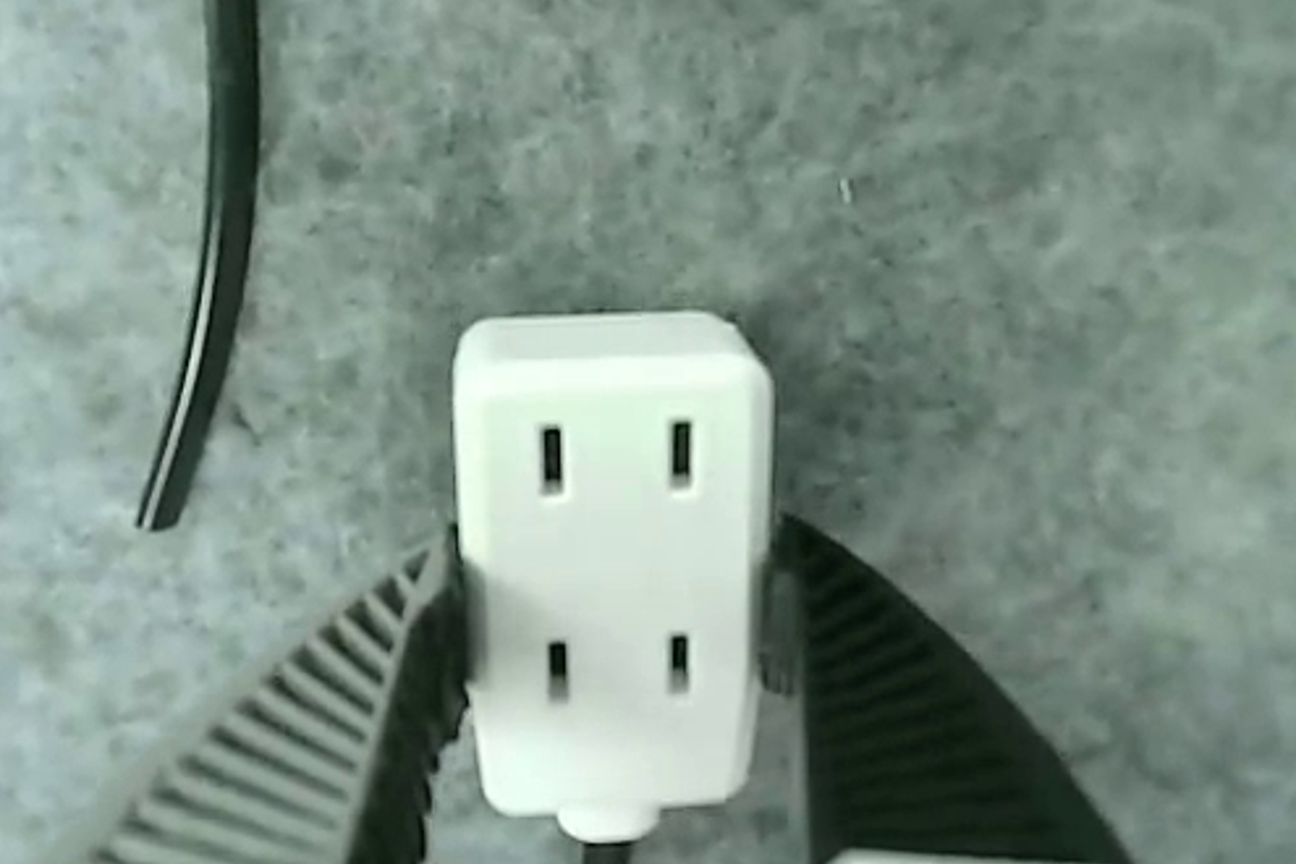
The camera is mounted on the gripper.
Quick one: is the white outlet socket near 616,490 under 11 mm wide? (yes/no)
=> No
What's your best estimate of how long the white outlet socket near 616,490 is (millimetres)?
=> 51 mm
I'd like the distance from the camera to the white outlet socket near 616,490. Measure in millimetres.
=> 104 mm
